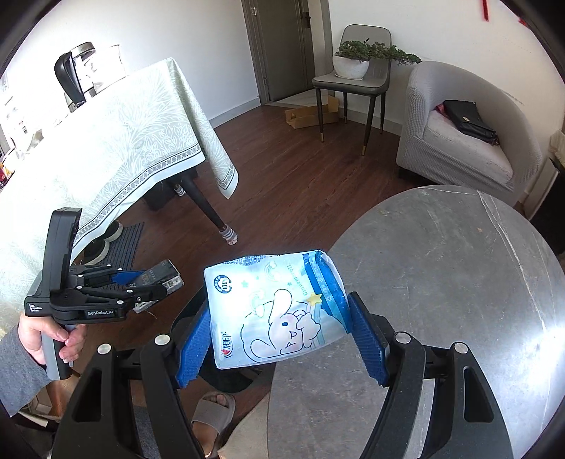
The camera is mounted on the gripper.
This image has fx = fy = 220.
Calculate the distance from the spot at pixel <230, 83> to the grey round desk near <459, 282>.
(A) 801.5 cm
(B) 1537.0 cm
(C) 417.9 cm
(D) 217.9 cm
(D)
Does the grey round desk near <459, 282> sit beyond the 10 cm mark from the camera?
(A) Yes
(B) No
(A)
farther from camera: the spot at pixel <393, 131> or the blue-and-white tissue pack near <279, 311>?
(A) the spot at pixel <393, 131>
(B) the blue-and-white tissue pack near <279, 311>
(A)
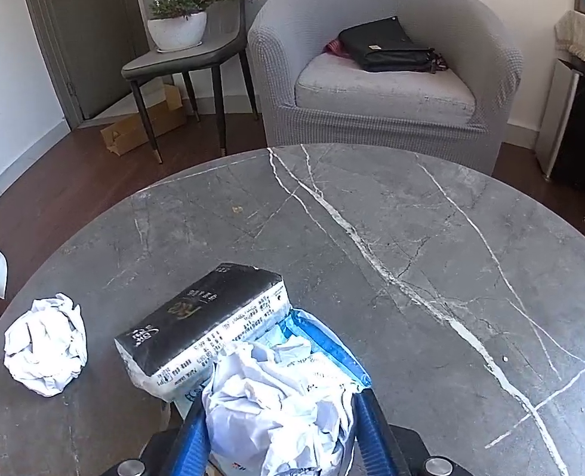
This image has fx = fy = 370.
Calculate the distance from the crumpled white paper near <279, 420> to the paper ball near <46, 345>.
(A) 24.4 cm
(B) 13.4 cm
(B)
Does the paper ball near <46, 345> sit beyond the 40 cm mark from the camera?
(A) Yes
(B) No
(B)
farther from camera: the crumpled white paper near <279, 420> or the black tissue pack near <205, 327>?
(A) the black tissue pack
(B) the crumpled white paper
(A)
